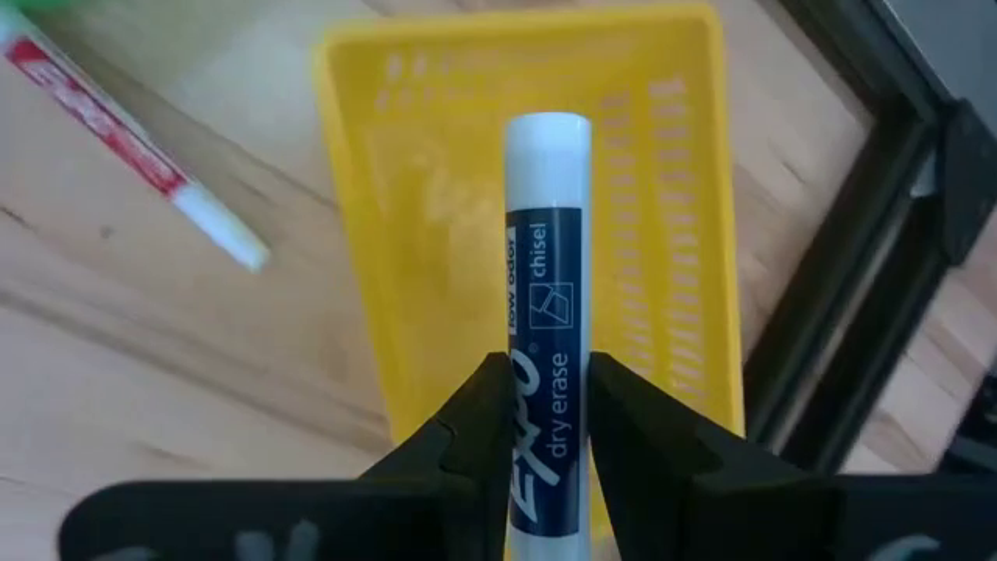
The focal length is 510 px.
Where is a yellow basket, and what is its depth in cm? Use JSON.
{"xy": [427, 80], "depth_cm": 13.8}
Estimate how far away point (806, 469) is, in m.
0.254
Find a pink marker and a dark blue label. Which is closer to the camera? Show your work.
Pink marker: pixel (28, 49), depth ~ 12.7 cm
Dark blue label: pixel (541, 228), depth ~ 9.7 cm
Compare the depths: 9.7 < 12.7
Answer: dark blue label
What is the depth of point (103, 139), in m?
0.137
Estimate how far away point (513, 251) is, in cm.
10.0
